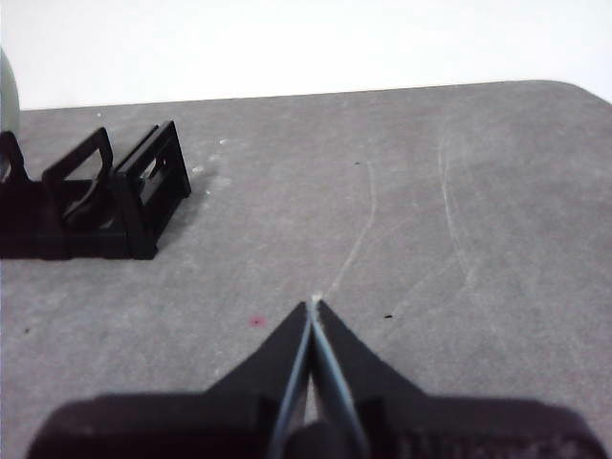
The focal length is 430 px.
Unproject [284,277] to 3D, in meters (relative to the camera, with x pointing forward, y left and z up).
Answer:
(0.326, 0.022, -0.038)

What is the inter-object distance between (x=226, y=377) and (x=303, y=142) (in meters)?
0.48

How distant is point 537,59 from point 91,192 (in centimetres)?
66.9

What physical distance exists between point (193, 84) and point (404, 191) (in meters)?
0.45

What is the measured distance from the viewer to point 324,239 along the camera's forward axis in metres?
0.36

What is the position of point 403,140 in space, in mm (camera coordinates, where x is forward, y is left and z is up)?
(532, -110, 109)

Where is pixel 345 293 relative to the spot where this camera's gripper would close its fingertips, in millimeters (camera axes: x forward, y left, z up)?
(174, -23, -20)

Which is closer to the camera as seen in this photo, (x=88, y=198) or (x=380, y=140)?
(x=88, y=198)

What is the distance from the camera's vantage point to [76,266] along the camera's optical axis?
35.5 cm

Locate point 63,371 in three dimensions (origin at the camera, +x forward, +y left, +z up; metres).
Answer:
(0.264, 0.152, -0.087)

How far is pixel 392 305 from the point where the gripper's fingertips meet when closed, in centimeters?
17.1

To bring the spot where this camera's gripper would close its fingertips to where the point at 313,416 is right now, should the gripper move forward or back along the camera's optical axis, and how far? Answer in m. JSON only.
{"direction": "forward", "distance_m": 0.095}

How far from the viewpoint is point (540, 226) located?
14.15 inches

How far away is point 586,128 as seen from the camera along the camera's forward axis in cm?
52.5

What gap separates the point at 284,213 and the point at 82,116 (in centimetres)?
46.4

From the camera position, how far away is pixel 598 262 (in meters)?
0.32

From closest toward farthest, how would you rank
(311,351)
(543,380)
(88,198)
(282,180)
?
(311,351) → (543,380) → (88,198) → (282,180)

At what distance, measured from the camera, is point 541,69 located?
69.3cm

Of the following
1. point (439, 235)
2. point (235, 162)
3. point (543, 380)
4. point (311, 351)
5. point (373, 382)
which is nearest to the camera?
point (373, 382)

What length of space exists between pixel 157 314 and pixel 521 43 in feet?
2.18

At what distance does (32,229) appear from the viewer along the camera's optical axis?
1.190 feet

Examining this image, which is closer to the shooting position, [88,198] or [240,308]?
[240,308]

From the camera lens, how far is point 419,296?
0.30 meters

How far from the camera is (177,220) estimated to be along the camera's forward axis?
0.41 meters

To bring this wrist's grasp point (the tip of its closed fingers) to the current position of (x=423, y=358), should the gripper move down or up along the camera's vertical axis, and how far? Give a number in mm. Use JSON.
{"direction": "down", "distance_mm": 51}

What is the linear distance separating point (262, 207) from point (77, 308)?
177mm

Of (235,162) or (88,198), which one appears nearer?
(88,198)
